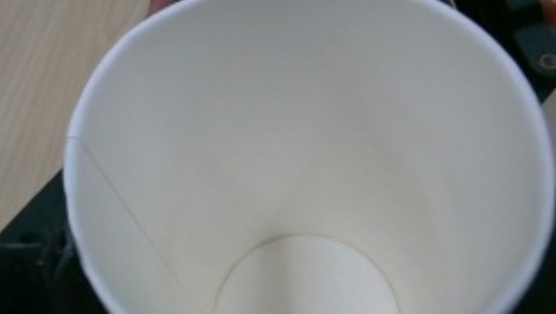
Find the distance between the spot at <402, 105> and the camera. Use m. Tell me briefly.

0.092 m or so.

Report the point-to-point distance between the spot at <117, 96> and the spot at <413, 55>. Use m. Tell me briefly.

0.050 m or so.

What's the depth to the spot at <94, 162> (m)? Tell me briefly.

Approximately 0.075 m.

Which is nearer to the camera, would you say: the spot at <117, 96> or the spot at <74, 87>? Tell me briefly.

The spot at <117, 96>, I think.

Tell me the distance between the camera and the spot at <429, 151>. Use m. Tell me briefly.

It's 0.092 m away.

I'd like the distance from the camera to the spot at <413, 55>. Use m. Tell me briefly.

Somewhere near 0.085 m.

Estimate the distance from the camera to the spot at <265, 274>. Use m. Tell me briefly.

The depth is 0.143 m.

